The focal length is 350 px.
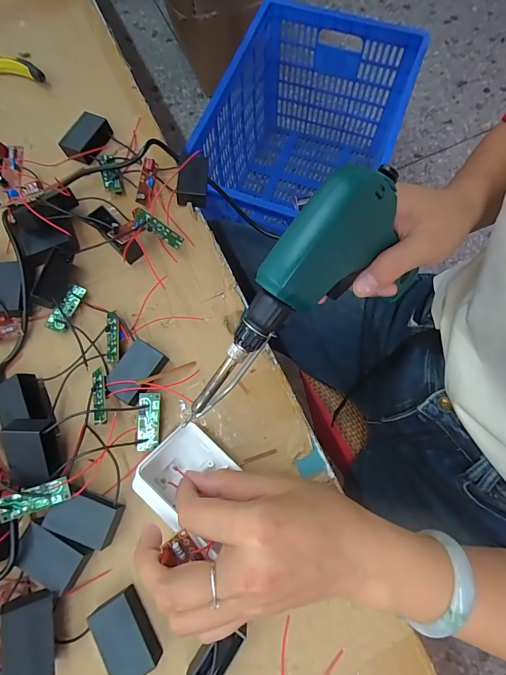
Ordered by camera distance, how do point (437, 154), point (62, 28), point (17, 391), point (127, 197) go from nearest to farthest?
point (17, 391), point (127, 197), point (62, 28), point (437, 154)

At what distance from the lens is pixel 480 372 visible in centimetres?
28.5

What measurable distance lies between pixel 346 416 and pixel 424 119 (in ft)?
4.395

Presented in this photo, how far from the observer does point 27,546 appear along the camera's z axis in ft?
0.811

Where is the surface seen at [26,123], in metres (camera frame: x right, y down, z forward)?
(-0.249, -0.235, 0.381)

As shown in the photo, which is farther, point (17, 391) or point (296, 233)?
point (17, 391)

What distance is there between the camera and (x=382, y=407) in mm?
417

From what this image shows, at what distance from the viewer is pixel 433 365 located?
0.357 m

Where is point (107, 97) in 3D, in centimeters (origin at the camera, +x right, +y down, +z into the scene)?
(-16.2, -26.8, 38.6)

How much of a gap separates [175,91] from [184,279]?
143.7cm

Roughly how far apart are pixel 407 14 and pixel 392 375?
1869 millimetres

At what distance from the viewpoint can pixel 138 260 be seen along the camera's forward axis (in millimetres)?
328

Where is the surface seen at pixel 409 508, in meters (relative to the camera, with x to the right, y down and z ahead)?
(0.193, 0.211, 0.428)

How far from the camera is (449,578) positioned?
0.207m

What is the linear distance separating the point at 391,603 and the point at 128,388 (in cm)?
22.6

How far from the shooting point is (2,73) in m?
0.398

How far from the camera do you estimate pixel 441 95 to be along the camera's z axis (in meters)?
1.358

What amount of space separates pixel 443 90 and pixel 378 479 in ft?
5.188

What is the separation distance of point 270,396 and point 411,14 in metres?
1.975

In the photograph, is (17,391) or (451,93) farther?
(451,93)

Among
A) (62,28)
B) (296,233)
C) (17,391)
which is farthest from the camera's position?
(62,28)

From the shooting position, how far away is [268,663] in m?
0.234

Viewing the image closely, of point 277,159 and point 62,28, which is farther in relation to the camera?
point 277,159
